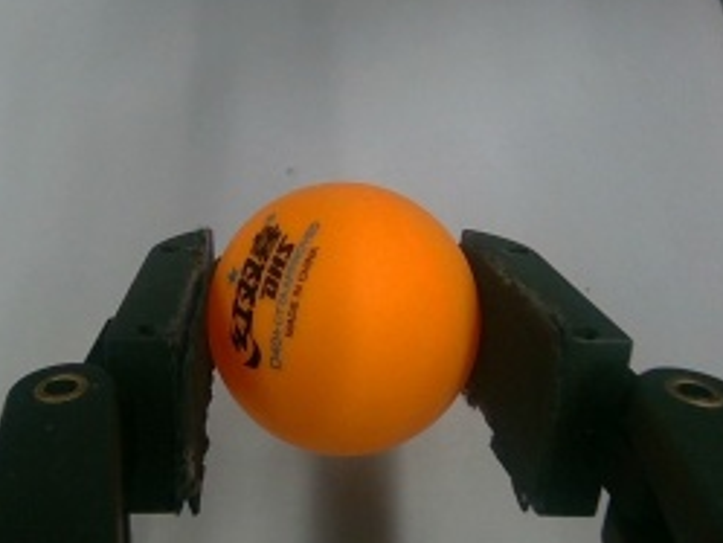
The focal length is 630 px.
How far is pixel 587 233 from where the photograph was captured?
16.4cm

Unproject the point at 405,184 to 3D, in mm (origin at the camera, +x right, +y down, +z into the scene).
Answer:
(11, -23, 167)

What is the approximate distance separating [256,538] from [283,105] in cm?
11.1

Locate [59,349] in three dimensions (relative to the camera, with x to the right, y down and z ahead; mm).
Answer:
(-75, 19, 148)

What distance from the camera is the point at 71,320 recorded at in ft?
0.496

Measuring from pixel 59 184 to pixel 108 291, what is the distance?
0.036m

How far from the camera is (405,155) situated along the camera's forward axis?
6.68 inches

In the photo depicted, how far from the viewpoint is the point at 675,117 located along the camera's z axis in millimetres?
176

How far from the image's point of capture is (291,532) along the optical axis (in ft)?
0.451

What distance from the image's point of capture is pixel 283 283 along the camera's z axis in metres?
0.070

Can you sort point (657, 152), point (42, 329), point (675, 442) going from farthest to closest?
point (657, 152) → point (42, 329) → point (675, 442)

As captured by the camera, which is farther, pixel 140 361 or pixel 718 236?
pixel 718 236

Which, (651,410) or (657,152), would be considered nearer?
(651,410)

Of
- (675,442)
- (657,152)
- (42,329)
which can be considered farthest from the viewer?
(657,152)

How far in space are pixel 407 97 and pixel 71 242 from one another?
10.0 cm

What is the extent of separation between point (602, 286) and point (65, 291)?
0.435 feet

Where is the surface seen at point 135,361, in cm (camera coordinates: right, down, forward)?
(-2.5, 1.0, 6.8)

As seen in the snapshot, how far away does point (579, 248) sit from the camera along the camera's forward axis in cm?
16.2

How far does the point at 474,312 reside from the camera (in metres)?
0.084

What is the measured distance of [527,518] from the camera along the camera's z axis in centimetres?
14.0

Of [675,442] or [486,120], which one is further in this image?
[486,120]

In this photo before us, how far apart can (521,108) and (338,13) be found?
61 millimetres

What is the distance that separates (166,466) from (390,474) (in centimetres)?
7.8
